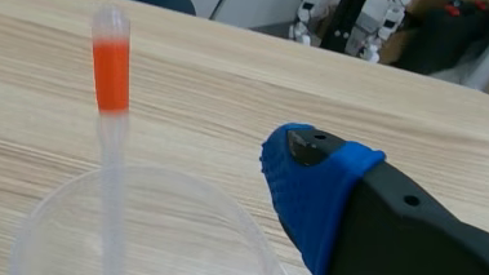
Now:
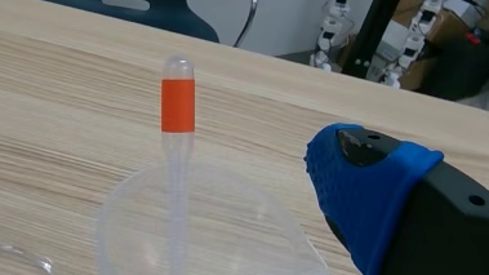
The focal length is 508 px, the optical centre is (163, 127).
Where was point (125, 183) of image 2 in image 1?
[53, 196]
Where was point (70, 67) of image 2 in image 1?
[21, 42]
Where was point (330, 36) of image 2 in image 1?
[310, 7]
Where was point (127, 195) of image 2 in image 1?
[55, 211]
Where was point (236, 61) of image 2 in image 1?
[210, 35]
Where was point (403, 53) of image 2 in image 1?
[383, 25]
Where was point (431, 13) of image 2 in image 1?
out of view
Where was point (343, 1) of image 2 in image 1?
out of view
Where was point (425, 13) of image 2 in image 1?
out of view
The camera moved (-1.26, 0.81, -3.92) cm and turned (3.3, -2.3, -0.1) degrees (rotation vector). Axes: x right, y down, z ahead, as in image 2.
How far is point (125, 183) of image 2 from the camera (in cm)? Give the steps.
In image 1: (53, 196)
Lens distortion: small
With the camera's turn undone = (53, 196) rotated by (-3.3, 2.3, 0.1) degrees = (73, 225)
Shift in x = 73 - 125 = -52 px
Pixels from centre = 73 - 163 = -90 px
Depth = (focal length * move right - pixels from centre * move ahead) / shift = (508 * (-1.26) - (-90) * (-3.92)) / (-52) = (-640.08 - 352.8) / (-52) = -992.88 / (-52) = 19.1 cm
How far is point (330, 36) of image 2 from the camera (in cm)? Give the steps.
In image 1: (310, 7)
Lens distortion: small
With the camera's turn undone = (310, 7) rotated by (-3.3, 2.3, 0.1) degrees = (331, 36)
Shift in x = 331 - 330 = 1 px, too small to triangulate
Estimated depth ≈ 182.7 cm
